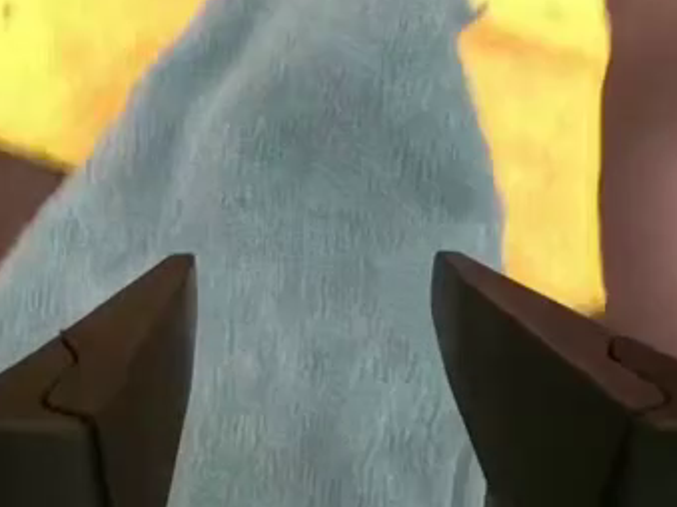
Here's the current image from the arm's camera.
Prompt: From the wrist camera view, how far is the turquoise towel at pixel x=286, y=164 from the fingertips? Report lengths in mm. Digits only.
Response: 94

